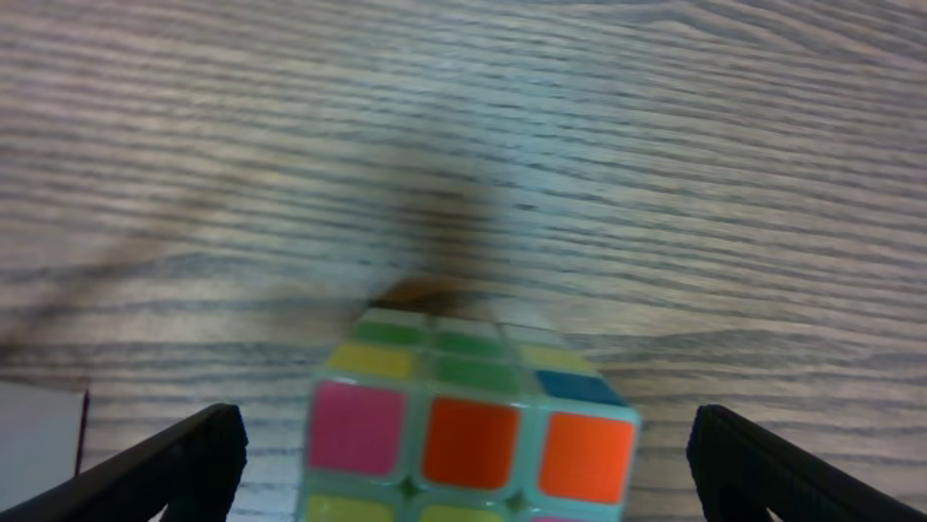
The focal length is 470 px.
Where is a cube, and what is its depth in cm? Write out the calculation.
Position in the image: (474, 427)
Edge pixels: (309, 415), (638, 415)
Size in pixels = 638 - 309 = 329 px
True size ~ 5.4 cm
Distance from the camera = focal length * true size / size in pixels = 470 * 5.4 / 329 = 7.7 cm
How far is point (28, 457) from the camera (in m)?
0.131
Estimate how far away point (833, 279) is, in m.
0.135
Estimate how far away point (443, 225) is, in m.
0.130
